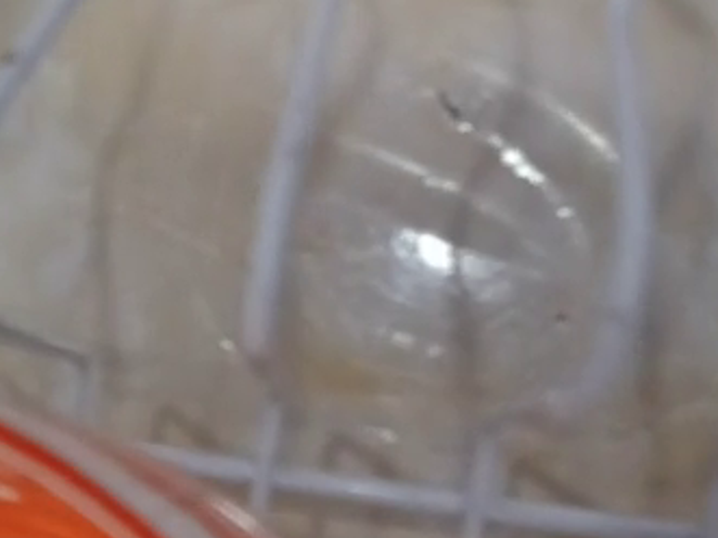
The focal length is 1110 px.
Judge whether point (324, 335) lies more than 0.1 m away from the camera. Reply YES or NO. YES
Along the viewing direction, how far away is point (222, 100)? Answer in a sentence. The distance between the camera and point (222, 100) comes out to 0.186 m.
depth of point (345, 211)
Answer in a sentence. The distance from the camera to point (345, 211) is 0.180 m.
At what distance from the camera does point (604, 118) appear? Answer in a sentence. Judging by eye, point (604, 118) is 0.174 m from the camera.
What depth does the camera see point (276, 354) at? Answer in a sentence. Point (276, 354) appears at a camera distance of 0.178 m.
